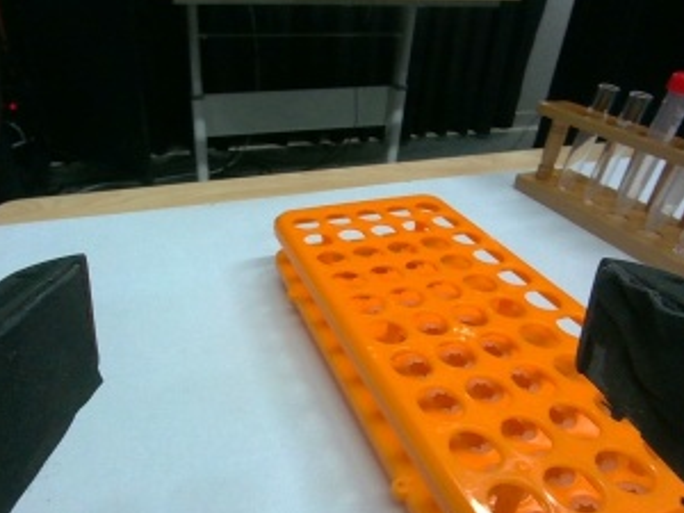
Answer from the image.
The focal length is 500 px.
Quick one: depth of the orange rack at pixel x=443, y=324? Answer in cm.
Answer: 24.6 cm
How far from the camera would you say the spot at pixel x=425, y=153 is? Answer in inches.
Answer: 96.6 in
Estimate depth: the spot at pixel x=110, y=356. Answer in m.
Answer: 0.267 m
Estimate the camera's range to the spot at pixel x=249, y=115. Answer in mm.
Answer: 1766 mm
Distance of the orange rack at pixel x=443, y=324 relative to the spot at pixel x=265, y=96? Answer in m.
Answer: 1.651 m
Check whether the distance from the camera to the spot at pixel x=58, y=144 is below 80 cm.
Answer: no
